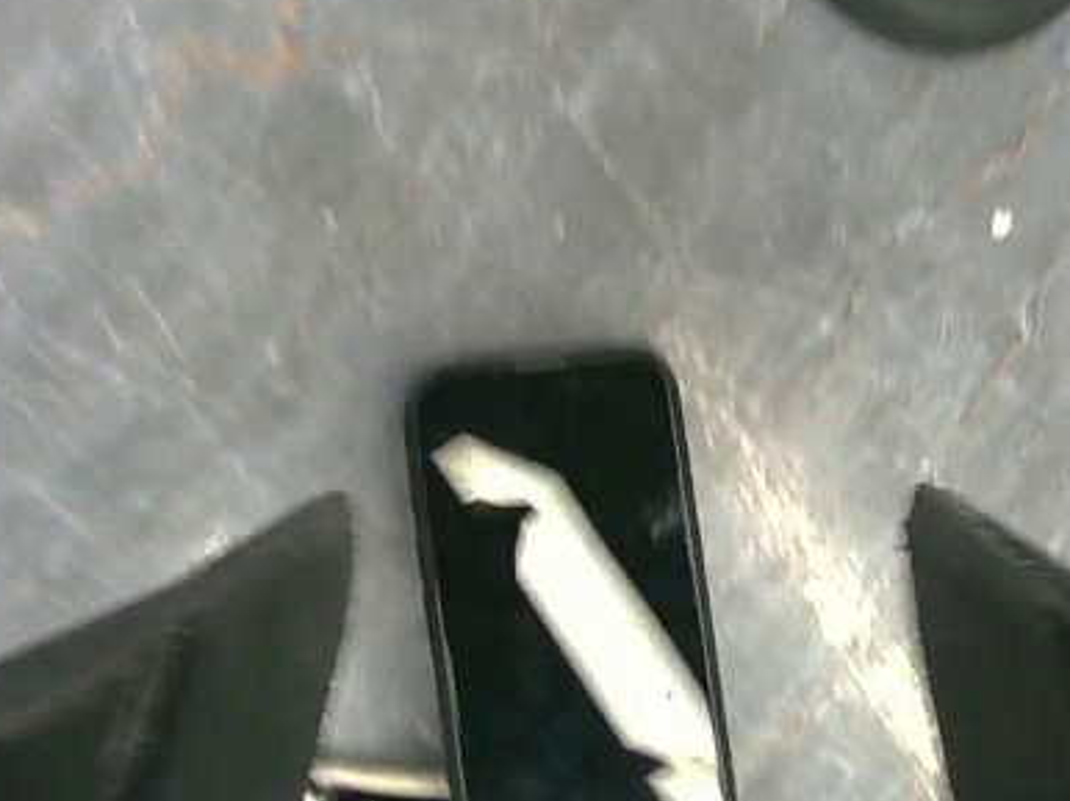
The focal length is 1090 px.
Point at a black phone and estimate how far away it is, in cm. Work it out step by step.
Position in the image: (566, 644)
Opposite edges: (436, 658), (707, 620)
Size in pixels = √((707 - 436)² + (658 - 620)²) = 274 px
Physical size ≈ 7.4 cm
Depth = focal length · physical size / size in pixels = 1090 · 7.4 / 274 = 29.4 cm
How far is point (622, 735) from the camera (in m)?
0.291
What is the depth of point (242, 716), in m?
0.109
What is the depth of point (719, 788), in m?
0.299
